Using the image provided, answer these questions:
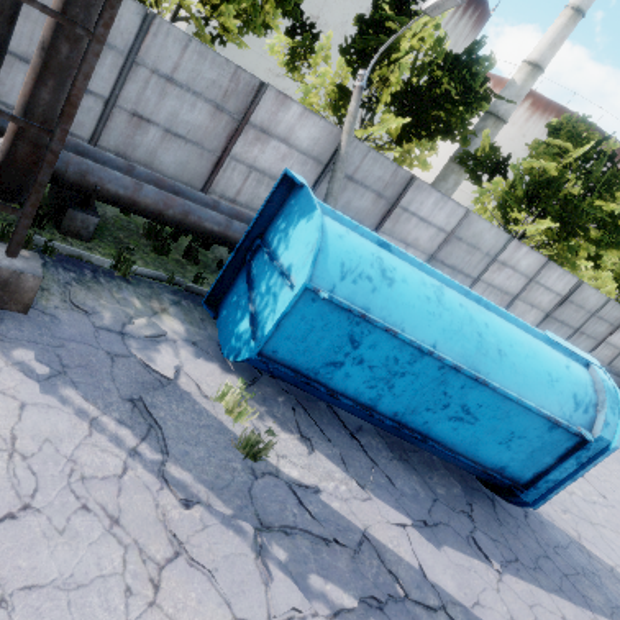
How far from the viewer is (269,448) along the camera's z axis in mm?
6471

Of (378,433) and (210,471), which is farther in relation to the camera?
(378,433)

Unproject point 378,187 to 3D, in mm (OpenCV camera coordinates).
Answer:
(1806, -3467, 15425)

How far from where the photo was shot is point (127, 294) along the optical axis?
26.5 feet

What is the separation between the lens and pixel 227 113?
1174cm

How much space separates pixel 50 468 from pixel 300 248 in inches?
169

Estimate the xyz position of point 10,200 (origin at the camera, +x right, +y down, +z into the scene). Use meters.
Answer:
(-3.89, -1.42, 6.31)

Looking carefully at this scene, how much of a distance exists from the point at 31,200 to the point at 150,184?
14.0 feet

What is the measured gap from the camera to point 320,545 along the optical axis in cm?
592

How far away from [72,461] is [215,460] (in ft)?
5.78

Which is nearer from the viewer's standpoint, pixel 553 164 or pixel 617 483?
pixel 617 483

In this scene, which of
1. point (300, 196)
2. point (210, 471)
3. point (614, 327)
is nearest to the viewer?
point (210, 471)

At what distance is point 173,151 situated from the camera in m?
11.7

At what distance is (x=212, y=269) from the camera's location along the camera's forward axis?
11.2 m

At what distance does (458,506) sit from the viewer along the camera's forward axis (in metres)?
8.78

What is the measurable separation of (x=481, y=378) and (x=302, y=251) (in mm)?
3130

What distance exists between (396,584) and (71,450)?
13.0ft

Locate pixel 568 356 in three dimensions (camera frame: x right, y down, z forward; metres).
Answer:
(4.08, 0.76, 9.28)

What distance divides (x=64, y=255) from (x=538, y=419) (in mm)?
7732

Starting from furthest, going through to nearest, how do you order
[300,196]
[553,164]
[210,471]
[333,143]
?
[553,164]
[333,143]
[300,196]
[210,471]

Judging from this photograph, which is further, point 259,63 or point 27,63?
point 259,63

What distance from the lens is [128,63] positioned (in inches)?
395

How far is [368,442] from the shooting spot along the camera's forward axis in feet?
28.5
